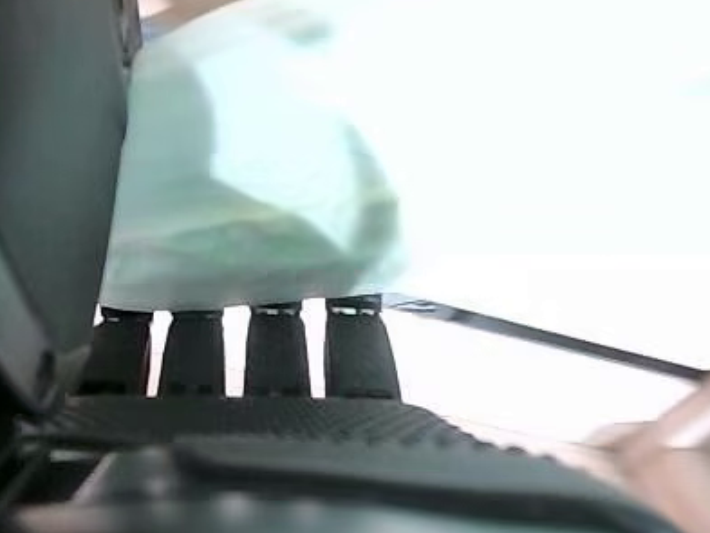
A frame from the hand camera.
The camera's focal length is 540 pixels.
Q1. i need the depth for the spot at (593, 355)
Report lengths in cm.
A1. Roughly 26.2 centimeters

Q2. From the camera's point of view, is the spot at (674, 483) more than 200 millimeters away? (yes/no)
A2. Yes

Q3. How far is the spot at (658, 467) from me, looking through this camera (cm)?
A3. Roughly 29.2 centimeters

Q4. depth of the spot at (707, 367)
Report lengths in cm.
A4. Roughly 27.6 centimeters

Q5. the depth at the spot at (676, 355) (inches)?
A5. Roughly 10.5 inches

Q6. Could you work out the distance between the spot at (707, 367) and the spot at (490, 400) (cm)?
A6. Roughly 8.8 centimeters

